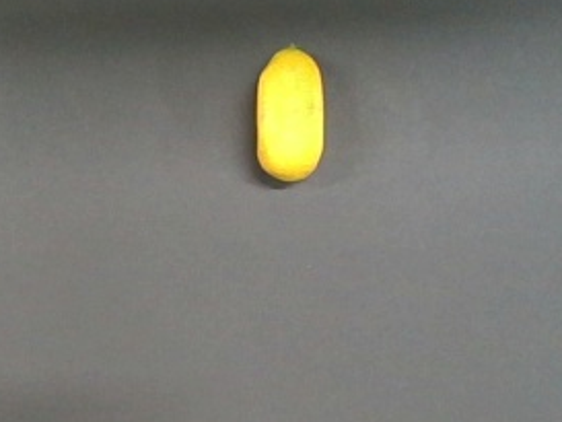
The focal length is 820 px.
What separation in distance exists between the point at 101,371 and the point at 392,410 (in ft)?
0.690

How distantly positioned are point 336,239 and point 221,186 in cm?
8.8

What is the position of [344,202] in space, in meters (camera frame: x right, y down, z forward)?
(0.043, -0.005, 0.579)

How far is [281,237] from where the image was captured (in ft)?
1.890

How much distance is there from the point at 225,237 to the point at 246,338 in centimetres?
7.3

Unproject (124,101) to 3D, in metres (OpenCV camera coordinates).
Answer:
(-0.107, -0.075, 0.562)

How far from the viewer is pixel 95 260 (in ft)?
1.852

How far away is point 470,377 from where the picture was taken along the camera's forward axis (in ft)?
1.956

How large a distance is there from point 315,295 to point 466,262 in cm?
10.6

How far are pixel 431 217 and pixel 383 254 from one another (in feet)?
0.133

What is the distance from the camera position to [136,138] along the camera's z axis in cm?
56.4

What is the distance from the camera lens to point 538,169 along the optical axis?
0.593 metres

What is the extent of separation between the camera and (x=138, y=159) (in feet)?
1.852

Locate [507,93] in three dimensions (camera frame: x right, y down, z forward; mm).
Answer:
(150, -77, 589)

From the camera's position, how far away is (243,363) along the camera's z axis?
0.578 meters

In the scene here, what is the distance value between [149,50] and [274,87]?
100mm

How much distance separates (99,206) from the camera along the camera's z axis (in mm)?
563

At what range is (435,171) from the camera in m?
0.585
